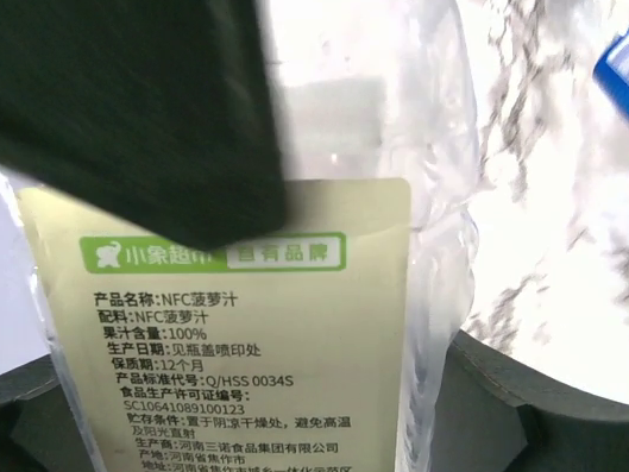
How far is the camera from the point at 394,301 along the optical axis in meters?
0.062

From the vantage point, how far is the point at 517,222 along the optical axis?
0.337 metres

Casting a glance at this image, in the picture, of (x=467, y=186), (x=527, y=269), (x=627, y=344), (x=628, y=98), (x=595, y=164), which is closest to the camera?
(x=628, y=98)

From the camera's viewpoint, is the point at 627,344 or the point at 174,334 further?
the point at 627,344

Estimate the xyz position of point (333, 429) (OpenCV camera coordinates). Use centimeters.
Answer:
(0.3, 3.1, 7.2)

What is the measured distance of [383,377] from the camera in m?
0.069

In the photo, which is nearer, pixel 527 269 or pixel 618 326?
pixel 618 326

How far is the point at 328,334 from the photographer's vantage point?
0.065 meters

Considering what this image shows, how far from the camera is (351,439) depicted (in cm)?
7.3

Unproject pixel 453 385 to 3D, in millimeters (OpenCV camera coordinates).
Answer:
(29, 32, 97)

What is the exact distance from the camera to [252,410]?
70 mm

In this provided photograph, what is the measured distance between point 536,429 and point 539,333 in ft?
0.948

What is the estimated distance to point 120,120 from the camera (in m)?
0.043

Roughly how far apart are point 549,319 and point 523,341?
2.6 centimetres

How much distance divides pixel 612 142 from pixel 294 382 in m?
0.301

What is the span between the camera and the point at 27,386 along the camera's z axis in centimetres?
8.0

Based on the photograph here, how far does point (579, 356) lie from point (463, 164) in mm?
161

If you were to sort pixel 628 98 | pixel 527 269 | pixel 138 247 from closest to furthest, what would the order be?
pixel 138 247
pixel 628 98
pixel 527 269

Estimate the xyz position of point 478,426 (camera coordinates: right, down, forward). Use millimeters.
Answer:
(30, 34, 83)

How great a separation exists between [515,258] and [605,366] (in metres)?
0.090

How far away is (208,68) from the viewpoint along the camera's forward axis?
0.043m

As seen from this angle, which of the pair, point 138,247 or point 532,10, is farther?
point 532,10

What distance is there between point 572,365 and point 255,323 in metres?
0.305
